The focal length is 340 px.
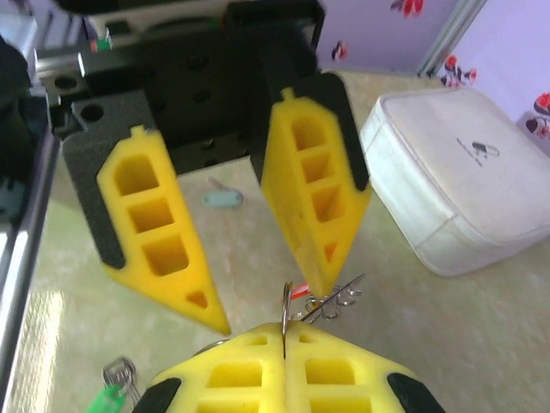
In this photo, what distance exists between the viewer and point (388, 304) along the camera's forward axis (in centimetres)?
39.5

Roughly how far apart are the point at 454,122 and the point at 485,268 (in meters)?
0.209

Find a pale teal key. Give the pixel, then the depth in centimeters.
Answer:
(222, 196), 42.7 centimeters

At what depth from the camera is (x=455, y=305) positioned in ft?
1.357

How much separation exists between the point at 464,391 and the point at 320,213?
0.360 meters

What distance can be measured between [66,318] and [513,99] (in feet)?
2.503

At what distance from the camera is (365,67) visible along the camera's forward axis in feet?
2.542

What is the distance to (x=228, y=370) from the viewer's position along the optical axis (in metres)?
0.072

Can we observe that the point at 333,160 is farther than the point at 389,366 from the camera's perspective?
Yes

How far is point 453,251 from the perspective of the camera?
396mm

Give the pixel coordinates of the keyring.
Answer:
[285, 314]

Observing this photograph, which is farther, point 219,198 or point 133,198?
point 219,198

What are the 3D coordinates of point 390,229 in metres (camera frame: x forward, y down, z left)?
(0.461, 0.030, -0.156)

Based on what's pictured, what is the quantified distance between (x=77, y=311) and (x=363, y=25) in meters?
0.710

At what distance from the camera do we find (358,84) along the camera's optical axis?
2.129 ft

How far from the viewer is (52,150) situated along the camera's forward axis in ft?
1.354

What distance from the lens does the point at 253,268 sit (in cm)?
38.4

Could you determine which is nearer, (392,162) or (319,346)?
(319,346)

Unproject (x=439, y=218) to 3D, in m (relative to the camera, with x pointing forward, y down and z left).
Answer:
(0.393, 0.014, -0.192)
